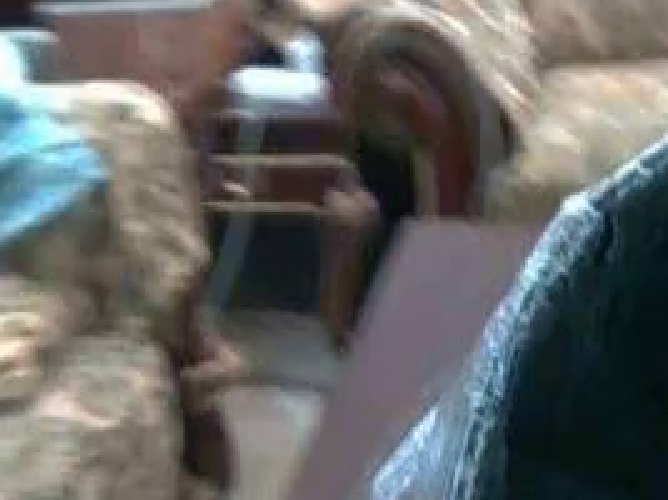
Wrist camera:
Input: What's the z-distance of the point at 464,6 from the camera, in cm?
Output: approx. 183 cm
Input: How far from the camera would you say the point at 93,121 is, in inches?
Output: approx. 55 in
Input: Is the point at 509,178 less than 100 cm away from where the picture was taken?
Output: no
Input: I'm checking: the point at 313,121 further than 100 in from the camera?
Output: no
